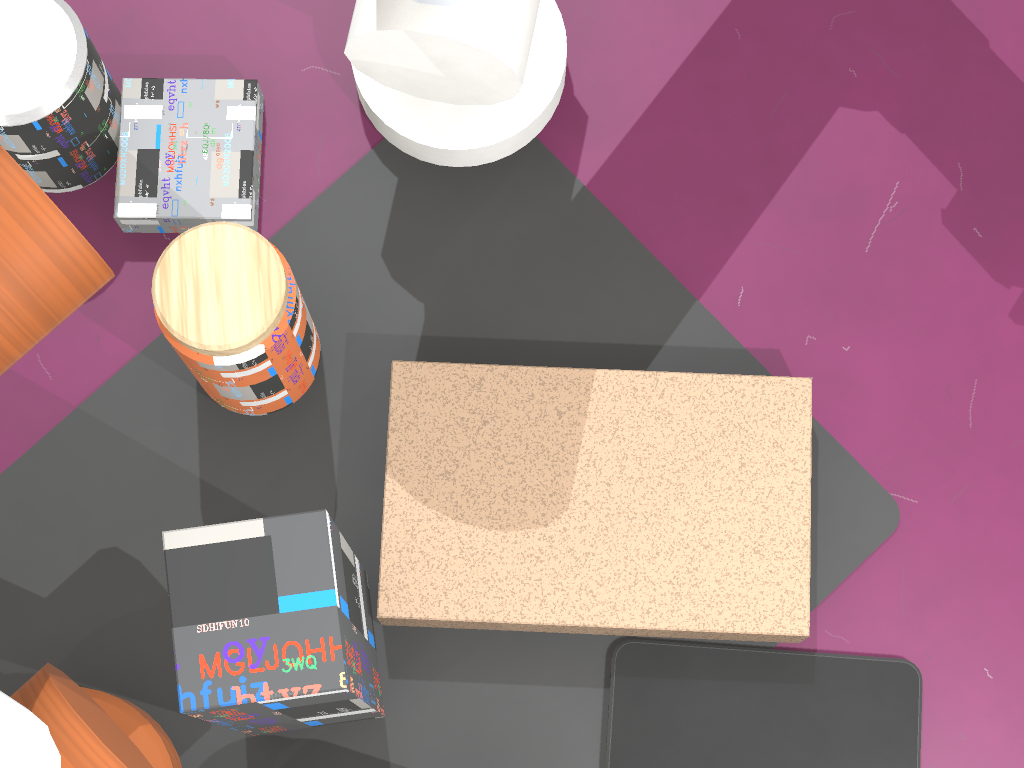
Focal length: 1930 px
depth from camera for the jar near (236, 317)
Answer in inches. 34.4 inches
dist the box near (597, 502) to the jar near (236, 317) (inches)? 8.1 inches
How far off is the box near (597, 502) from whoever took this picture (inches)? 37.5 inches
Find the distance between point (682, 17) and the camera. Answer in inches. 41.5 inches
Less than 30 inches between the lens and point (28, 168)? Write 1 for yes and 0 for no. 0
